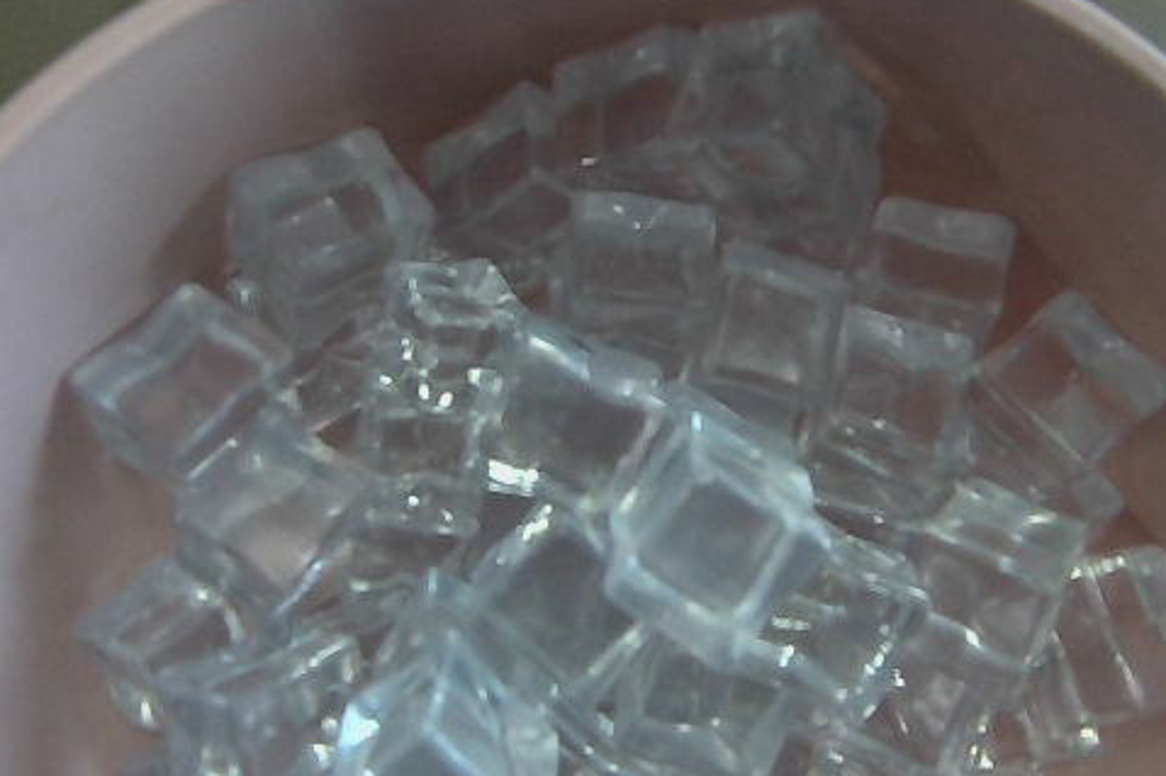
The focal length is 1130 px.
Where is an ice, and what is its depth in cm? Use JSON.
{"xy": [183, 380], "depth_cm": 17.0}
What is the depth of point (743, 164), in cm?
16.0
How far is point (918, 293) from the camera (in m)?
0.172
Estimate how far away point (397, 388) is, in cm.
17.2
